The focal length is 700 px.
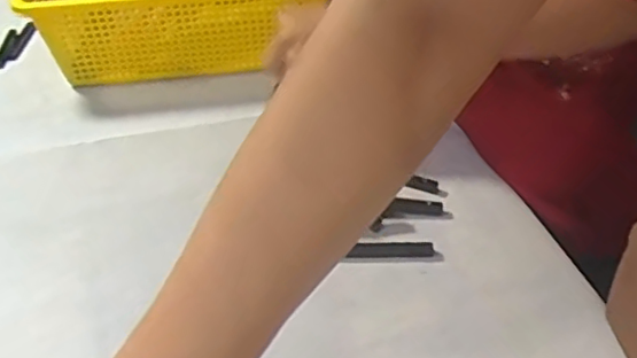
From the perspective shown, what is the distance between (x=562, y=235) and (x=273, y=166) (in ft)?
1.052

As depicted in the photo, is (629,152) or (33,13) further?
(33,13)

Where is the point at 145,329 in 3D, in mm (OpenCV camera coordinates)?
(-71, 62, 292)

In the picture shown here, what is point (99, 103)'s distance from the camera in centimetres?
67.2

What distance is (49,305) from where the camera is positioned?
48.8cm

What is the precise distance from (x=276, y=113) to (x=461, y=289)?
0.243 metres

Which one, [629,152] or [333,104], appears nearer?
[333,104]

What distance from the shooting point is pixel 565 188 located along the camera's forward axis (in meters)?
0.528

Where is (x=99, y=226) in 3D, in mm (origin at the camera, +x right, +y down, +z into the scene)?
(-170, 37, 547)

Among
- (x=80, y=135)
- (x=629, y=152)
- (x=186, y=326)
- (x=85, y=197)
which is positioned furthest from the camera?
(x=80, y=135)

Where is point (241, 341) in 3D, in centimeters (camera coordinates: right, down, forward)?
(-3.2, 6.8, 29.6)

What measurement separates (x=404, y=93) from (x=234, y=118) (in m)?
0.354

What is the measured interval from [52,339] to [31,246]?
0.095 meters

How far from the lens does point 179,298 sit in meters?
0.290

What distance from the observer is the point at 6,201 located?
567 millimetres

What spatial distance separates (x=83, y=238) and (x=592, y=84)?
15.33 inches

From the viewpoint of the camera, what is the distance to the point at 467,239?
1.707ft

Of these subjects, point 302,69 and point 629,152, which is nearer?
point 302,69

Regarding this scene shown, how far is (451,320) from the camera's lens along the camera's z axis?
464 mm

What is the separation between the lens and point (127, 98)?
2.230 feet

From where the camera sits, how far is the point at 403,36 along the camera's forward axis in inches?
11.37

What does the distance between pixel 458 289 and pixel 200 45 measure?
14.01 inches

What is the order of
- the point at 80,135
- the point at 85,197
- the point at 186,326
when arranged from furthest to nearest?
the point at 80,135, the point at 85,197, the point at 186,326
